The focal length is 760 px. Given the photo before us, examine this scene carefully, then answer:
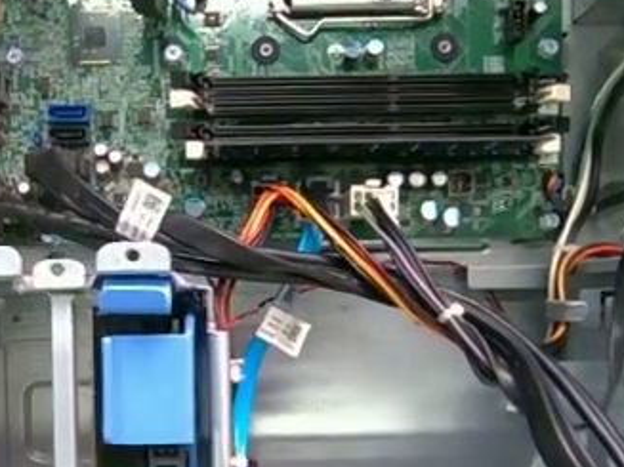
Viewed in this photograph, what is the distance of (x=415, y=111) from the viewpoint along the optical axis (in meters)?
0.327

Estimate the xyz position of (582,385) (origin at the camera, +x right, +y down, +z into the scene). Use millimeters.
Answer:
(89, 51, 258)

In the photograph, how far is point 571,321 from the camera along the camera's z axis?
0.303 meters

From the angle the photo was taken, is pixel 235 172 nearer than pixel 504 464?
Yes

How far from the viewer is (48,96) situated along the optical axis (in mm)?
311

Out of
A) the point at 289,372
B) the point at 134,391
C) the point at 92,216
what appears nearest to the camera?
the point at 134,391

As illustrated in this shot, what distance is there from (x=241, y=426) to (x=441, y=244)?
125mm

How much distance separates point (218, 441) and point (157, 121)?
17.3 centimetres

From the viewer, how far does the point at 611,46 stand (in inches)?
14.05

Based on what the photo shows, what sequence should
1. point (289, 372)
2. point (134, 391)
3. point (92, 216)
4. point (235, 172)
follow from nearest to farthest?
1. point (134, 391)
2. point (92, 216)
3. point (235, 172)
4. point (289, 372)

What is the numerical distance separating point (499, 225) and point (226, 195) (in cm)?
11.6

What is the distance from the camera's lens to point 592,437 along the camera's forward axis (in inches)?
9.85

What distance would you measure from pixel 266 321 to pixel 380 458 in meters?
0.101

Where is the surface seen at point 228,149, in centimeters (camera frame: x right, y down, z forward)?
(-3.3, -3.2, 29.7)

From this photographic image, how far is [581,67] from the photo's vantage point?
1.164 feet

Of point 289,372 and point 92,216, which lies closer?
point 92,216

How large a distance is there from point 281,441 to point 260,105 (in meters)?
0.145

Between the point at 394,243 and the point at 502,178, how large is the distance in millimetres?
80

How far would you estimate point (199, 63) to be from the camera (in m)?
0.322

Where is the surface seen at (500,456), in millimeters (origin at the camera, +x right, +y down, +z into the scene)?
(84, 100, 343)

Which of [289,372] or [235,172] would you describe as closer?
[235,172]

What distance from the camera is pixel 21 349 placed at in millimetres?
315

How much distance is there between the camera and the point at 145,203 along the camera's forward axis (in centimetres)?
24.3
